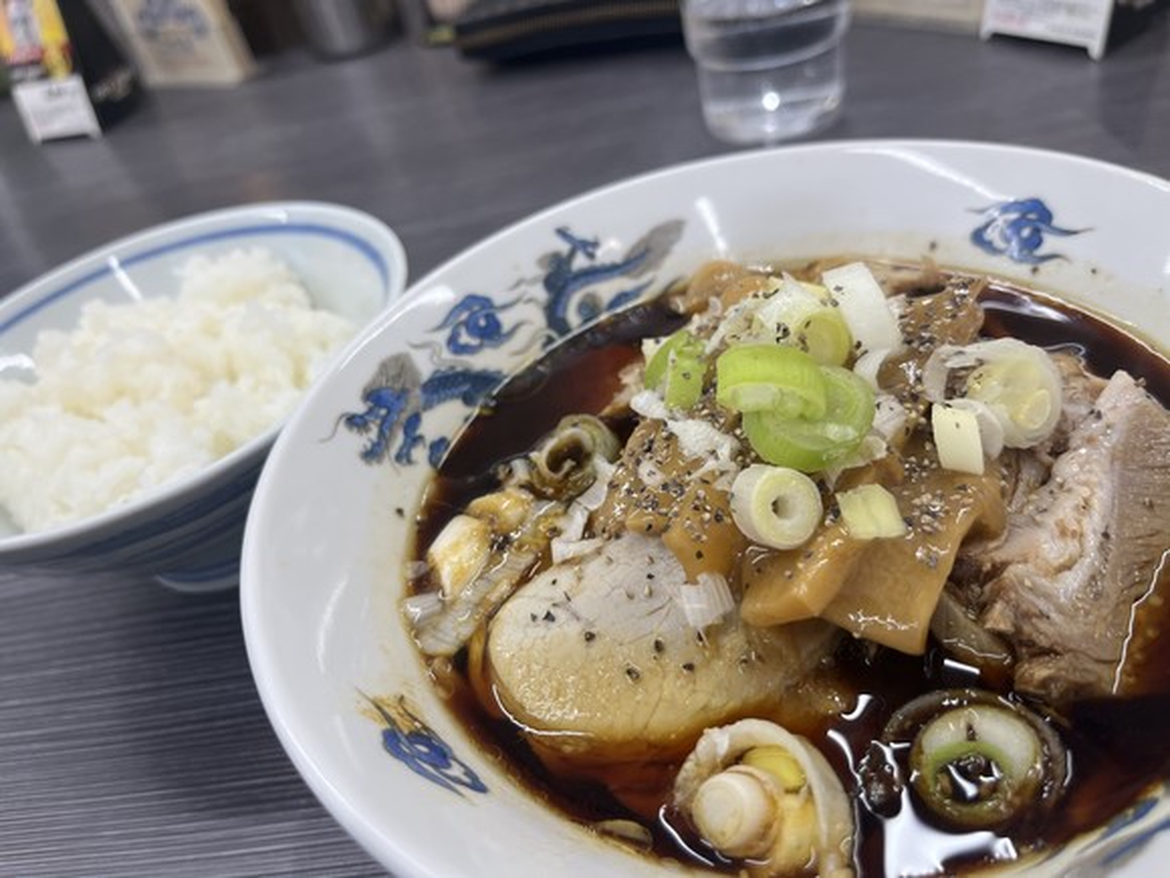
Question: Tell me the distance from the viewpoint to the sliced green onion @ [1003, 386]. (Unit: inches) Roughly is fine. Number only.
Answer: 10

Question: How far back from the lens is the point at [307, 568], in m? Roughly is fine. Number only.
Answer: 0.26

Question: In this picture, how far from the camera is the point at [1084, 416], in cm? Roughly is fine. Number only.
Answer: 27

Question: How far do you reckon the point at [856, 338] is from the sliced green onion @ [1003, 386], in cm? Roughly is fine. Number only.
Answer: 3

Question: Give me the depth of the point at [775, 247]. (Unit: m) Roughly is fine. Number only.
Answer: 0.34

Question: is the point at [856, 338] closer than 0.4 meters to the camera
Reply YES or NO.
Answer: YES

